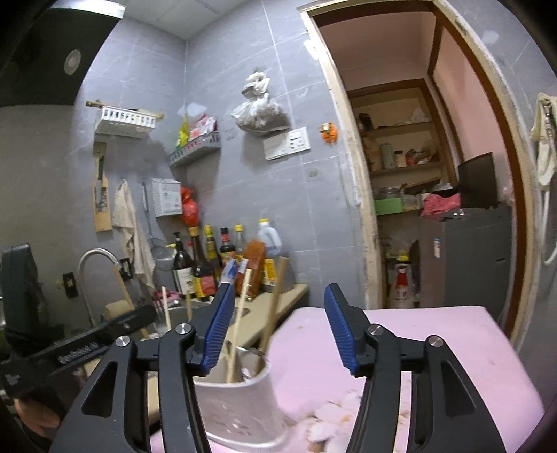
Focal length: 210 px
Q1. What distance is the surface at [289, 163] from the camera at? Tell me briefly.
A1. The surface at [289, 163] is at a depth of 0.725 meters.

Q2. What's the range from the camera to the surface at [423, 199]? Answer in a sentence.
A2. From the lens, the surface at [423, 199] is about 1.449 meters away.

Q3. Hey, which is nearer the camera, the surface at [298, 383] or the surface at [211, 102]? Answer in a sentence.
A3. Of the surface at [298, 383] and the surface at [211, 102], the lower depth value goes to the surface at [298, 383].

